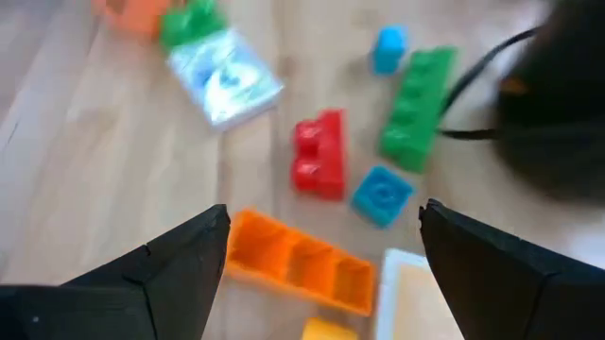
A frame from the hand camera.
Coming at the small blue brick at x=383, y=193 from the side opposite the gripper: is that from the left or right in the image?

Right

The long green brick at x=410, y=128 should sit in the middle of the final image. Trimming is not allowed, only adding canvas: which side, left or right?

Right

